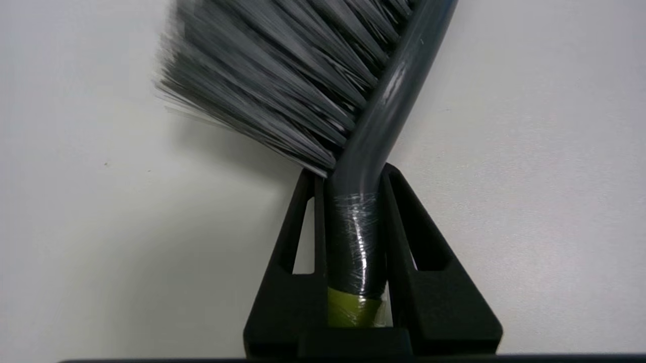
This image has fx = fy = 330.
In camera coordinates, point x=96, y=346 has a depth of 5.1 in.
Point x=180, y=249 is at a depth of 5.4 in.
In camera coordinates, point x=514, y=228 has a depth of 4.9 in.
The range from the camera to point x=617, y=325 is 4.4 in.
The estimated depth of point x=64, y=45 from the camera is 6.9 in.
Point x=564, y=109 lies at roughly 5.3 in from the camera.
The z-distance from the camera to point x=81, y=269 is 5.5 in.
